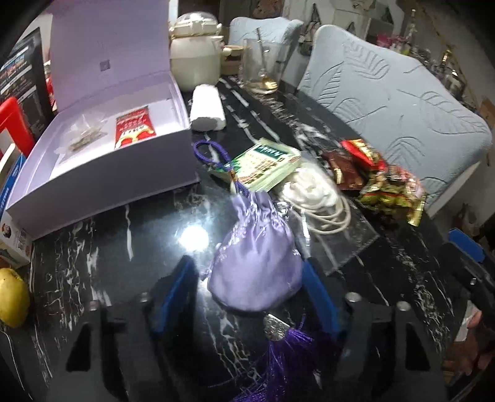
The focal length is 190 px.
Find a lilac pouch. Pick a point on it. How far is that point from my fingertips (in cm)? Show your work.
Where the fingertips would meet: pixel (246, 258), depth ≈ 13.1 cm
Lilac pouch: pixel (256, 265), depth ≈ 9.8 cm
Forward = object depth − fingertip depth = 9.8 − 13.1 = -3.3 cm
Right of the fingertips ≈ 0.6 cm
Down from the fingertips ≈ -0.4 cm
Straight-line distance = √(forward² + right² + down²) = √((-3.3)² + 0.6² + (-0.4)²) = 3.4 cm
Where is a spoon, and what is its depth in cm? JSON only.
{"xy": [269, 83], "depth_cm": 29.8}
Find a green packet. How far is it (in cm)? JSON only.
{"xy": [267, 162], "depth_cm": 16.5}
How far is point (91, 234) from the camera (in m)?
0.13
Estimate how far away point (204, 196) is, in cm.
16.2
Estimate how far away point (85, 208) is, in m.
0.13
